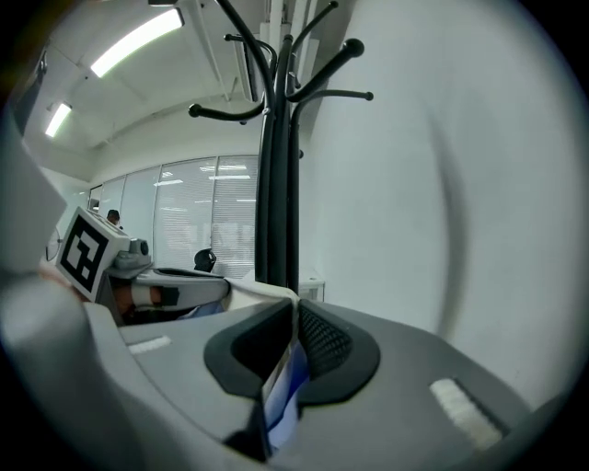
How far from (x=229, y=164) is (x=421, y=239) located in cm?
229.8

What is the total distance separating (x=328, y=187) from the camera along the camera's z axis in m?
1.194

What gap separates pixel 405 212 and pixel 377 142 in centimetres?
34.1

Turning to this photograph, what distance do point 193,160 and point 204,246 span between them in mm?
1405

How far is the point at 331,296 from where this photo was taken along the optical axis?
106.0cm

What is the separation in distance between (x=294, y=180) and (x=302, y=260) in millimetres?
1679

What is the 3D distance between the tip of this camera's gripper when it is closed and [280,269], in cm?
4.8

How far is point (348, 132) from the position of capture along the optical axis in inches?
29.08

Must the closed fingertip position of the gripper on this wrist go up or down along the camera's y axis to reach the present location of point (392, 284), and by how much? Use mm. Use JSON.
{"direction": "down", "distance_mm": 137}

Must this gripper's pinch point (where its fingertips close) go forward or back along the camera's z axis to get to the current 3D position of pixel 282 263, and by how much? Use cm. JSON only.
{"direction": "forward", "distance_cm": 4.5}

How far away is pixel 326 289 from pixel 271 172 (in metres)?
1.233

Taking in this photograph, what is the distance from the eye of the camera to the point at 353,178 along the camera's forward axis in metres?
0.735

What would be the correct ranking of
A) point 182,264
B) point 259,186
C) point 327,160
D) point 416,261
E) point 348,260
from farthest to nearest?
1. point 182,264
2. point 327,160
3. point 348,260
4. point 416,261
5. point 259,186

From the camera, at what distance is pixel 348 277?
79.8 centimetres

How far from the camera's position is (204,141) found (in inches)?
70.69

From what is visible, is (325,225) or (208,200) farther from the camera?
(208,200)

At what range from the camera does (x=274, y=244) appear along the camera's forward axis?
0.495ft

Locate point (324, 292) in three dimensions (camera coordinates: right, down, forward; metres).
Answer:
(0.273, 0.567, 1.261)

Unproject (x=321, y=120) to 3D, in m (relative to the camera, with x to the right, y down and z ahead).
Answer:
(0.284, -1.256, 1.274)

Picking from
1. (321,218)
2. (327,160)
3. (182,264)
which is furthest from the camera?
(182,264)

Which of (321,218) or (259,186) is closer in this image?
(259,186)

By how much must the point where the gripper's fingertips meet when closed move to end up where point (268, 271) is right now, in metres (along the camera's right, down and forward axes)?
(-0.024, -0.010, 0.044)

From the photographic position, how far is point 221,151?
1.825 m

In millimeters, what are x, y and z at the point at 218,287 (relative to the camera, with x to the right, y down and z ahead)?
(-87, 61, 139)

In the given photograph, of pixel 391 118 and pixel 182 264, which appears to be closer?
pixel 391 118

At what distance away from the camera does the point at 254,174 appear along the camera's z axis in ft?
6.153

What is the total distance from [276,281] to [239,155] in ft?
7.398
